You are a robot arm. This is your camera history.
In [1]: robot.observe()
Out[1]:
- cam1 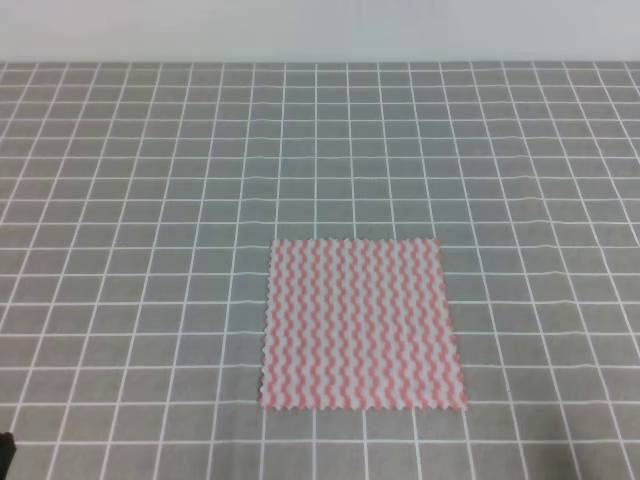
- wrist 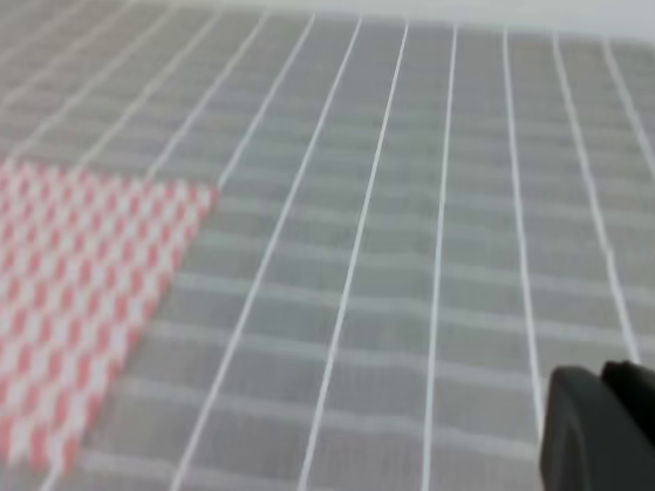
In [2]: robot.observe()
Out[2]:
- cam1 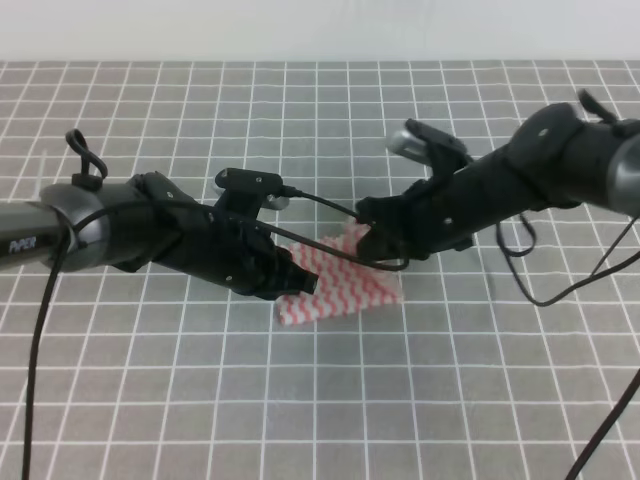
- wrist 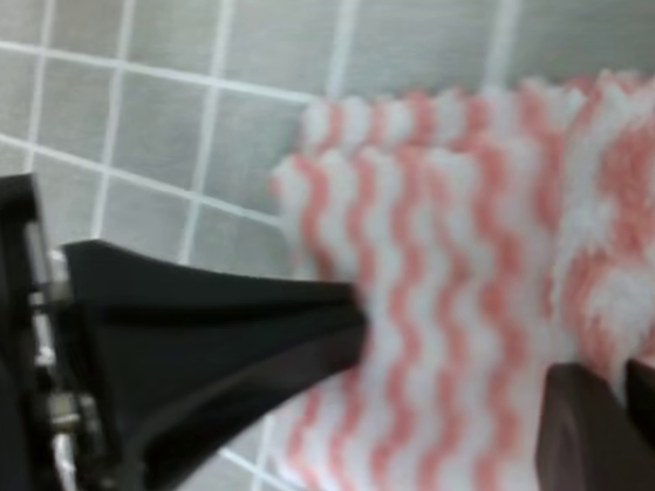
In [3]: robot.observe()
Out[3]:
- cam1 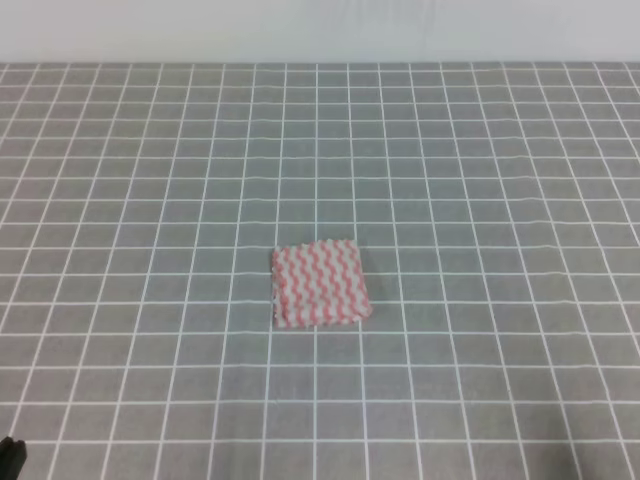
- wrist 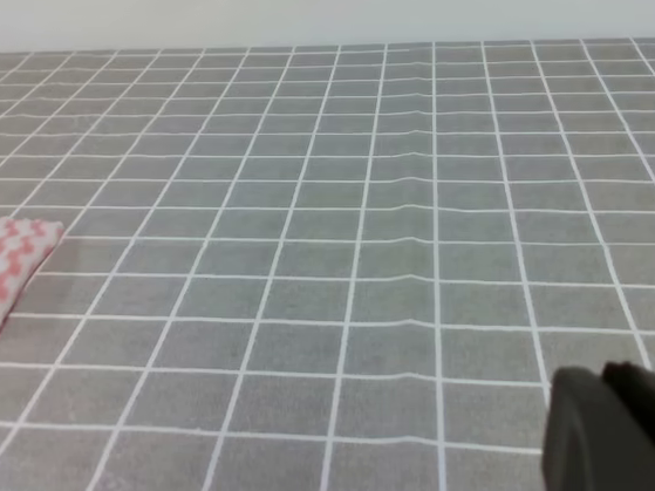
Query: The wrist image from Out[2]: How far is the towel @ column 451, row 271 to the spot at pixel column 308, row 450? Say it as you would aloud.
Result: Eight centimetres.
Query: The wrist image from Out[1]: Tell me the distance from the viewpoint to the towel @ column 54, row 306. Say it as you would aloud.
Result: Thirty-three centimetres.
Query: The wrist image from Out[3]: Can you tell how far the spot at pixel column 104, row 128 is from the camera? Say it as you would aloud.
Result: Fifty-six centimetres.
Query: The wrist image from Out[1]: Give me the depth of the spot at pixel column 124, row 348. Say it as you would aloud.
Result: Thirty-one centimetres.
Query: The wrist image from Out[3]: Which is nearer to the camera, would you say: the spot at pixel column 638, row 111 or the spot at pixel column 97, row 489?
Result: The spot at pixel column 97, row 489.
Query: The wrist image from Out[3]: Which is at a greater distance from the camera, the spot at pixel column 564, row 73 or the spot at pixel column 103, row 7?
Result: The spot at pixel column 103, row 7.
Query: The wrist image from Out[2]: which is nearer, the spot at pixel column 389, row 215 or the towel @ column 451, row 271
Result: The towel @ column 451, row 271.
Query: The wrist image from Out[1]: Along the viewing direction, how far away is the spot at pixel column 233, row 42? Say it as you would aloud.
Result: Sixty-three centimetres.
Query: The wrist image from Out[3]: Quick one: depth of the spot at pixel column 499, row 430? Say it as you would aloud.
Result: Twenty-eight centimetres.
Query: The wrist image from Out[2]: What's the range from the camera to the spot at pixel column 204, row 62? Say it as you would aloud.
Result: Twenty-four centimetres.
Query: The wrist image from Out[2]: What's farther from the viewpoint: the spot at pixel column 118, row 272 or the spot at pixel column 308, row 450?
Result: The spot at pixel column 308, row 450.
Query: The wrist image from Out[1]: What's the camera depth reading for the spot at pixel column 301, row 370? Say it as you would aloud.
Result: Thirty centimetres.
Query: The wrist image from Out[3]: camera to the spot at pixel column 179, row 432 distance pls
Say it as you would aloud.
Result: Twenty-nine centimetres.
